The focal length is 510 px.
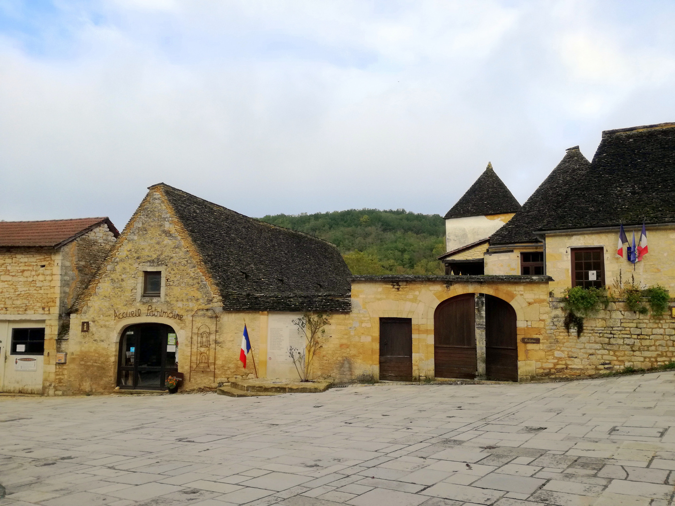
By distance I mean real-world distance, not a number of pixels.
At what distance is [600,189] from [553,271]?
3240mm

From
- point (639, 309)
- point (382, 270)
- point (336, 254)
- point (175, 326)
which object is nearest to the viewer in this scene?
point (639, 309)

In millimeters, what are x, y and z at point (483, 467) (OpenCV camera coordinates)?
(1691, 2490, 5926)

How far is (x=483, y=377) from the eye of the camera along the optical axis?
1466cm

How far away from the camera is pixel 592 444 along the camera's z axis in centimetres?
675

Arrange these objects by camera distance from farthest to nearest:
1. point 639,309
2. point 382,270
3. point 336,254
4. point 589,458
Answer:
point 382,270, point 336,254, point 639,309, point 589,458

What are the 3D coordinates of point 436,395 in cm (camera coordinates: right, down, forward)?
(238, 343, 1232)

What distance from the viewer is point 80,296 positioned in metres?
18.0

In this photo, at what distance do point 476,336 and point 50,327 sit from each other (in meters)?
14.1

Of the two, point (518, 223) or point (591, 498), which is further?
point (518, 223)

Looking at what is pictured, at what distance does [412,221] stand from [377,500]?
74046 mm

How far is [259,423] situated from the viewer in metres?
9.68

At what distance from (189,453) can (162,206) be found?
1196cm

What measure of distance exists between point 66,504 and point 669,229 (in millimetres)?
14826

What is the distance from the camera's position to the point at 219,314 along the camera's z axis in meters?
16.3

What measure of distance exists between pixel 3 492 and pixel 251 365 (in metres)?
10.3

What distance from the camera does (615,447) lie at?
21.5 ft

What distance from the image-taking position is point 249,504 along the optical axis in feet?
16.1

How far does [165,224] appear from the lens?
17.5 meters

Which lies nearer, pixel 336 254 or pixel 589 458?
pixel 589 458

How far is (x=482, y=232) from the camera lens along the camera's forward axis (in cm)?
2544

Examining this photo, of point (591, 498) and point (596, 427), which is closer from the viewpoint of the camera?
point (591, 498)

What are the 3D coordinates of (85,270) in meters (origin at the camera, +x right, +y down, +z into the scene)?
(-9.24, 0.64, 18.73)
